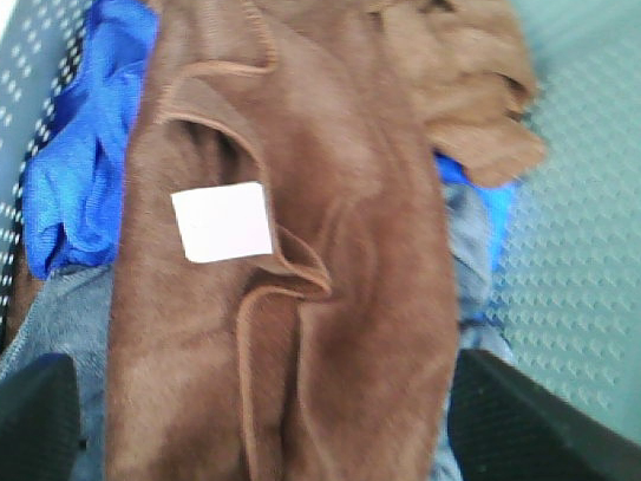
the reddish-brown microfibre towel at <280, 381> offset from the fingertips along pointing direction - 11.1 centimetres
